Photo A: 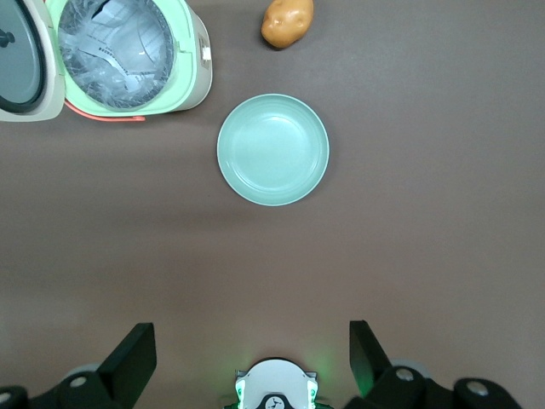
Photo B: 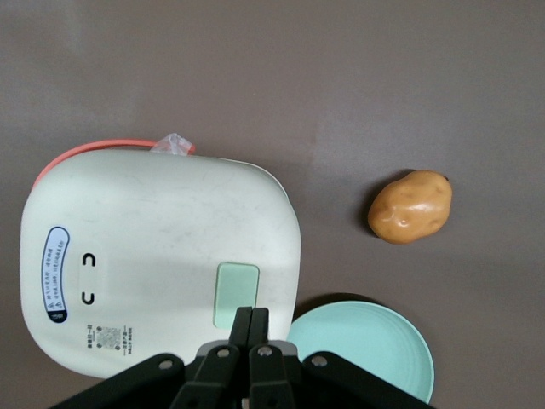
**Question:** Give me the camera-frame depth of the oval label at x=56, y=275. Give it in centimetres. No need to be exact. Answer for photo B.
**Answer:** 20

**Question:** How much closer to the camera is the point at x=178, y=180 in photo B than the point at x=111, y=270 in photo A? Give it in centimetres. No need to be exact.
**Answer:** 48

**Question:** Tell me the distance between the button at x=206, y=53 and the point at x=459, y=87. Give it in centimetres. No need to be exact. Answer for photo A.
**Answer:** 43

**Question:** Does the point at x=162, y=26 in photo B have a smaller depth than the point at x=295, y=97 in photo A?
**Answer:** Yes

